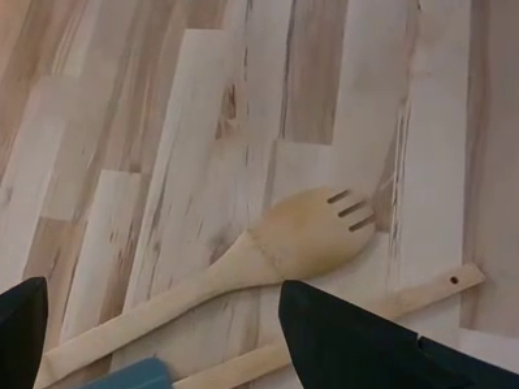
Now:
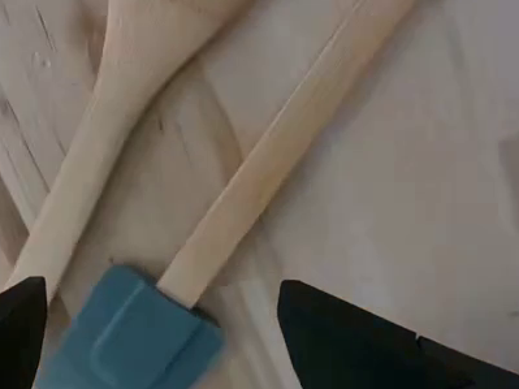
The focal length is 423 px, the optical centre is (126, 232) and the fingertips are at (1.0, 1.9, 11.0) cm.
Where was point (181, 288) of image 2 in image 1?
out of view
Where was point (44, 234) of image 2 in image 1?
[129, 319]
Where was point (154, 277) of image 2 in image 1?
[173, 379]
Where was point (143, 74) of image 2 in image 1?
[232, 278]
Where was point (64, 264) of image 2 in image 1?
[128, 341]
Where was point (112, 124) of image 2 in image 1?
[203, 289]
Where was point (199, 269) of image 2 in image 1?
out of view
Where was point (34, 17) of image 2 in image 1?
[198, 222]
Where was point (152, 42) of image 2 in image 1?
[246, 268]
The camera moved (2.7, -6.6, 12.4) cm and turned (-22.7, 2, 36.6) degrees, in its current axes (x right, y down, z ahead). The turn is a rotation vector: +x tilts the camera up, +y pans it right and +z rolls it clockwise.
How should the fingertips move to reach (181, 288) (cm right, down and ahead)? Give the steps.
Match in image 1: out of view, so can't triangulate
Estimated depth ≈ 17.8 cm
Right of the camera = (x − centre x) × depth / focal length = (181 − 126) × 17.8 / 423 = 2.3 cm
Down from the camera = (y − centre y) × depth / focal length = (288 − 232) × 17.8 / 423 = 2.4 cm
From the fingertips = (right, down, depth) − fingertips = (2.3, 2.4, 17.8) − (1.0, 1.9, 11.0) = (1.3, 0.5, 6.8) cm
If I closed now, would that point be between the fingertips? no
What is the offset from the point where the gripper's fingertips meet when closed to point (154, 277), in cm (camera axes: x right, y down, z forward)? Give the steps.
Match in image 1: (173, 379)
Lens distortion: small
With the camera's turn undone = (173, 379) rotated by (22.7, -2, -36.6) degrees = (181, 167)
Shift in y = 167 − 277 = -110 px
Pixels from centre = 167 − 232 = -65 px
Depth = (focal length × move down − pixels from centre × move ahead) / shift = (423 × (-6.6) − (-65) × 12.4) / (-110) = (-2791.8 − (-806)) / (-110) = -1985.8 / (-110) = 18.1 cm
Right of the camera = (x − centre x) × depth / focal length = (154 − 126) × 18.1 / 423 = 1.2 cm
Down from the camera = (y − centre y) × depth / focal length = (277 − 232) × 18.1 / 423 = 1.9 cm
From the fingertips = (right, down, depth) − fingertips = (1.2, 1.9, 18.1) − (1.0, 1.9, 11.0) = (0.2, 0.0, 7.1) cm
If I closed now, would that point be between the fingertips? no
